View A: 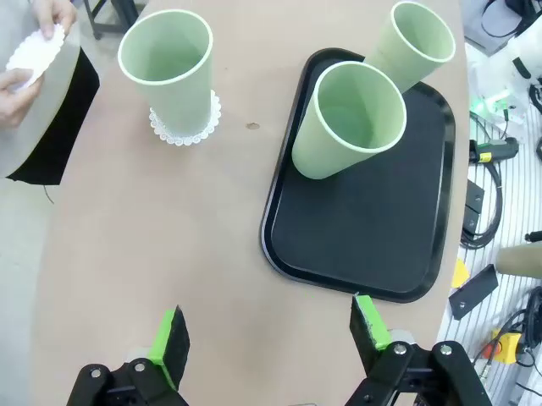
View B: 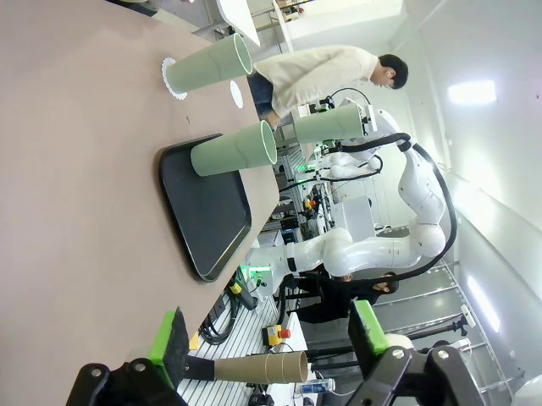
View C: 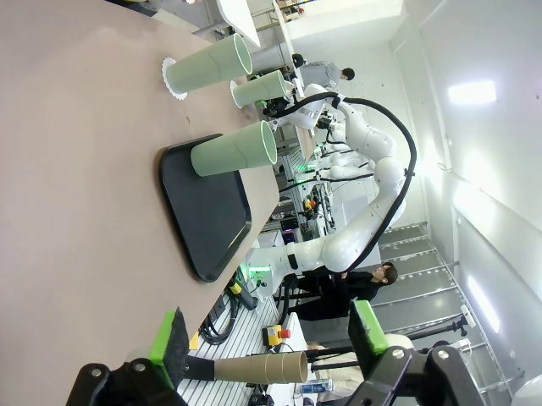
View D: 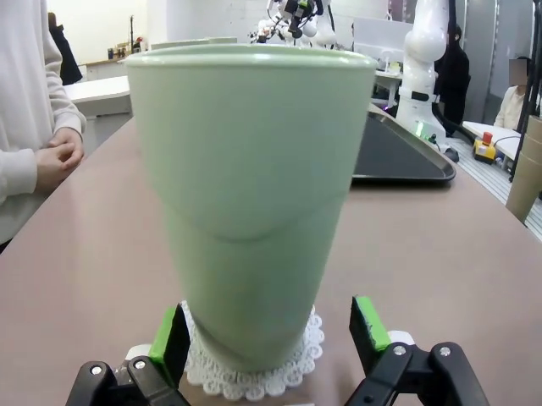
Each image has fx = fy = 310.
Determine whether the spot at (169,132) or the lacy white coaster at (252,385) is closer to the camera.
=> The spot at (169,132).
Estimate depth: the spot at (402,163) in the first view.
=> Around 16.4 in.
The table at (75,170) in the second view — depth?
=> Around 12.6 in.
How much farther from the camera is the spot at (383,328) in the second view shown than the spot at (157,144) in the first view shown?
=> 123.2 in.
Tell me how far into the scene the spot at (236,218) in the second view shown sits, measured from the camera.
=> Around 29.8 in.
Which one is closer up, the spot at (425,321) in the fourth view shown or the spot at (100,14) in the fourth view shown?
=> The spot at (425,321) in the fourth view shown.
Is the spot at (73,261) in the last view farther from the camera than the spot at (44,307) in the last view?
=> Yes.
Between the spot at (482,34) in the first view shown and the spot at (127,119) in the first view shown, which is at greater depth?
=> The spot at (482,34) in the first view shown.
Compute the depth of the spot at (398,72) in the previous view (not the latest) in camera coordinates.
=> Around 179.3 in.
